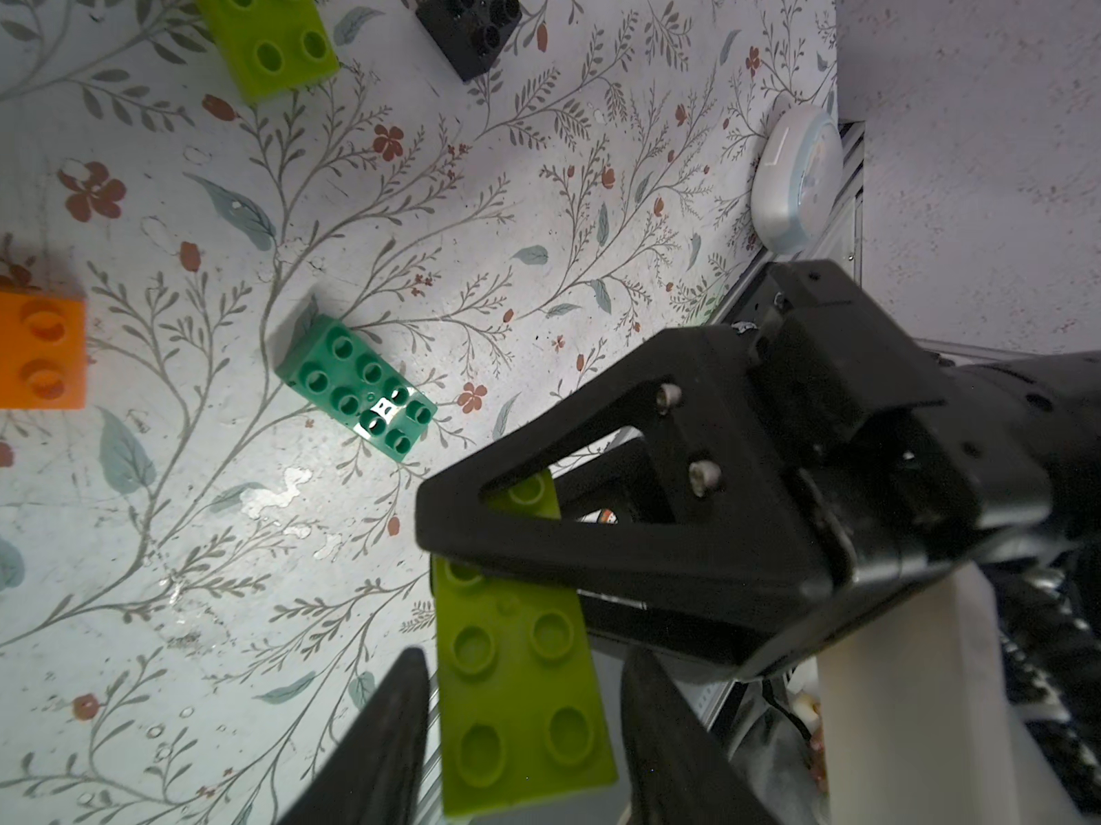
Question: For reaching the lime brick seen at (517,743), does the dark green brick seen at (354,388) go up or down in the picture?
Answer: Down.

Question: Does the dark green brick seen at (354,388) come in narrower than 6 centimetres?
Answer: Yes.

Question: answer left or right: which way must the dark green brick seen at (354,388) move to be horizontally centred in the image?
Answer: Right.

Question: If the lime brick seen at (517,743) is the reference, is the dark green brick seen at (354,388) closer to the camera or farther away?
Answer: Farther.

